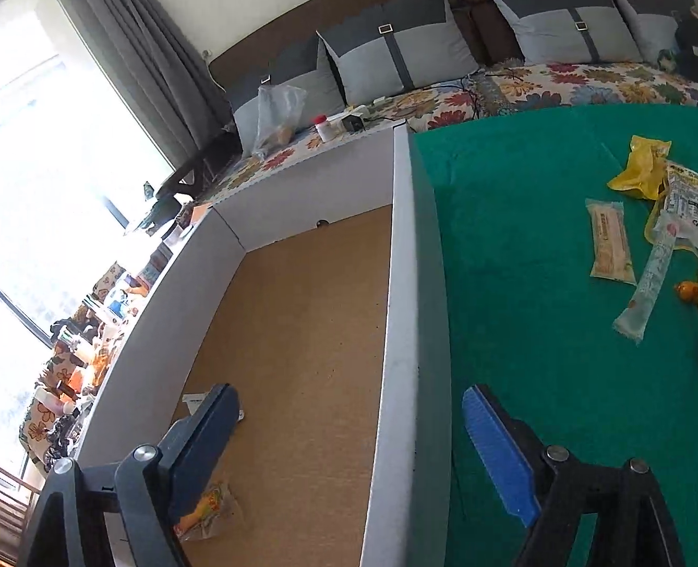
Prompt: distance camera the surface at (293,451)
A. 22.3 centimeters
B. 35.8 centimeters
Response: A

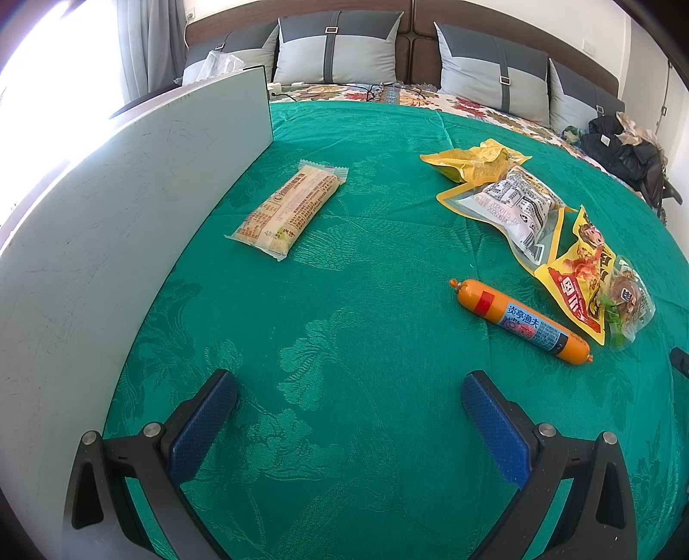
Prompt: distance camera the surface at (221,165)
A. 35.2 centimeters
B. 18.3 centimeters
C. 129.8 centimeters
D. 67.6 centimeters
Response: B

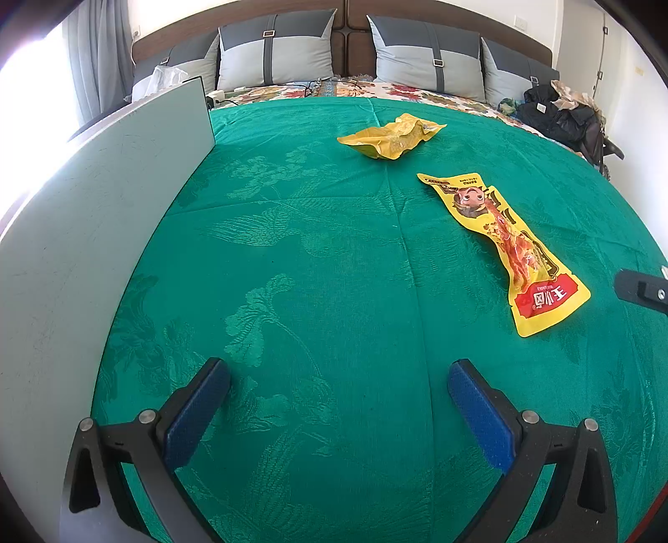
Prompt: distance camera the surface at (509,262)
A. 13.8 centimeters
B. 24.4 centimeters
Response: A

